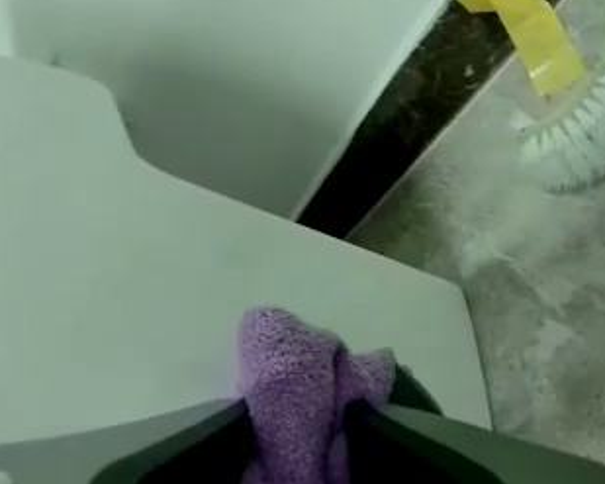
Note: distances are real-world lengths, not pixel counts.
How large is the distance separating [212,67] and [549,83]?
1.063 ft

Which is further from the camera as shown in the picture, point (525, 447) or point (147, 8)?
point (147, 8)

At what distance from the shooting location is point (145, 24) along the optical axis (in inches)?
9.57

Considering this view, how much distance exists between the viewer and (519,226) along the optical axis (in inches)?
8.49

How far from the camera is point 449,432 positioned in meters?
0.062

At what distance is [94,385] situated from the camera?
93mm

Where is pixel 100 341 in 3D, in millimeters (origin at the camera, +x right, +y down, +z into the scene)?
(-81, 39, 102)

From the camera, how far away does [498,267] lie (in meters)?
0.228

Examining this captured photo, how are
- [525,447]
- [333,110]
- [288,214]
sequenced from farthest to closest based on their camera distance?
[288,214], [333,110], [525,447]

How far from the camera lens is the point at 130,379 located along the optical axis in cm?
10.1

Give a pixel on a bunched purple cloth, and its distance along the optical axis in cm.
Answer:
[290,443], 7.6 cm

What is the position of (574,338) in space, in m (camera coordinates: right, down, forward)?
(0.183, 0.062, 0.151)

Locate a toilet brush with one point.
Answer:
(584, 130)

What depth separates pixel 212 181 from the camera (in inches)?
16.62

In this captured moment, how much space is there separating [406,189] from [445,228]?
0.102m

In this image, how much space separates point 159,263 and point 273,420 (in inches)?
3.45

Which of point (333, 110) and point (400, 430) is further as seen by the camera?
point (333, 110)

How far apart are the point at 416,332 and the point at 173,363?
15.7 cm

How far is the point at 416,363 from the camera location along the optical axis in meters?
0.179
